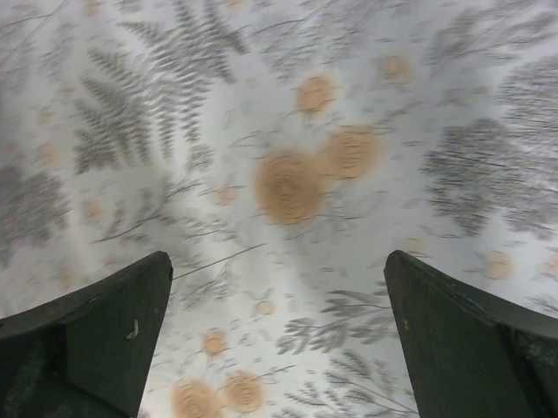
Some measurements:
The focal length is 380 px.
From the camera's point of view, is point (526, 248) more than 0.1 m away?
Yes.
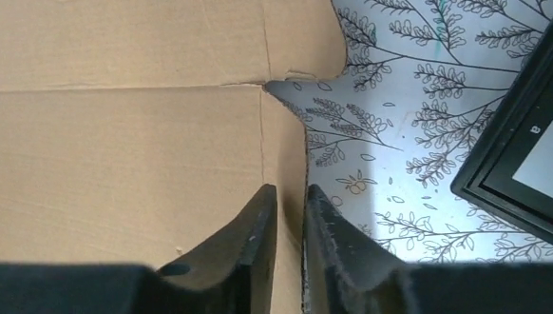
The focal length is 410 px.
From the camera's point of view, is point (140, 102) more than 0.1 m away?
Yes.
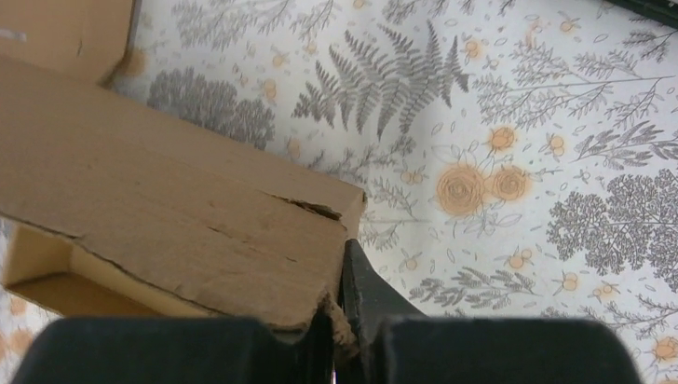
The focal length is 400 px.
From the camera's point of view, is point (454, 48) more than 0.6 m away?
No.
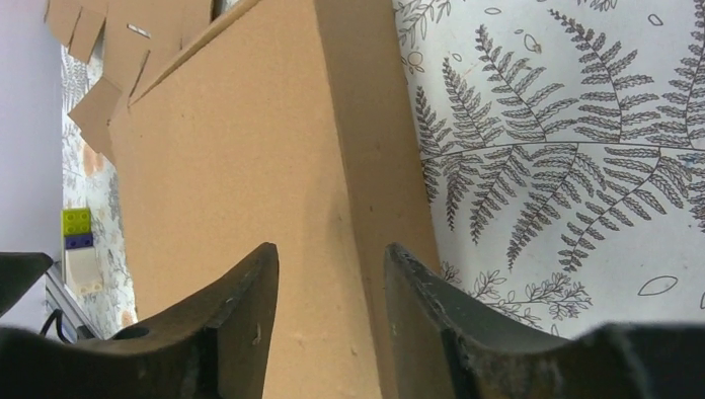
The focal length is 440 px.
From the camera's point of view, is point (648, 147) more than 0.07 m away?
Yes.
